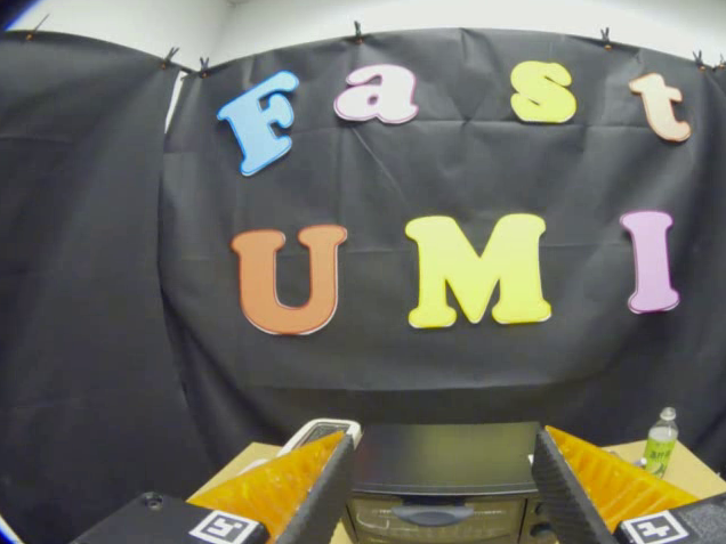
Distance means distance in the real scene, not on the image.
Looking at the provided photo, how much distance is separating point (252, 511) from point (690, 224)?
3.681ft

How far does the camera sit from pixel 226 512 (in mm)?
79

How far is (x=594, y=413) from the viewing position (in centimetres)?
71.7

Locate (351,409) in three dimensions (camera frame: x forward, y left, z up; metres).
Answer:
(0.831, 0.042, -0.377)

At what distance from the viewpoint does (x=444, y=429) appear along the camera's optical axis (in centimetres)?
57.5

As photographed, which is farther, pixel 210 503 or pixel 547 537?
pixel 547 537

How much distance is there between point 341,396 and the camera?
0.84m

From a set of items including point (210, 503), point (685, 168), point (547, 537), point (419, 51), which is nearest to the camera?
point (210, 503)

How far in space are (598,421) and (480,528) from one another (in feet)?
1.85

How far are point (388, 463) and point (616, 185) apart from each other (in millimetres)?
919

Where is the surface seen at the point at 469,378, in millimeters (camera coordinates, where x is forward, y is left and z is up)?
(786, -238, -281)

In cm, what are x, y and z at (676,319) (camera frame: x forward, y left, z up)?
(69.1, -80.4, -13.5)

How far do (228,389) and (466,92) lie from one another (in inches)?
44.62

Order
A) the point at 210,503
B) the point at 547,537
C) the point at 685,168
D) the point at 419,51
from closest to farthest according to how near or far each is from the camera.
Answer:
the point at 210,503 < the point at 547,537 < the point at 685,168 < the point at 419,51

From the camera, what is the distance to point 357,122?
0.94 m

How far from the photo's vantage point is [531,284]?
0.80 metres

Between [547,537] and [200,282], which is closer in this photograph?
[547,537]

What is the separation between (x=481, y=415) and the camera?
769 millimetres

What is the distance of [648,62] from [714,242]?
0.77 meters

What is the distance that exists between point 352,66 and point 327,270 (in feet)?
2.38

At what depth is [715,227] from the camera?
676 mm

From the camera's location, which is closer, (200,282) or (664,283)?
(664,283)

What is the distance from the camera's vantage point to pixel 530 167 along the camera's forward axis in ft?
2.75
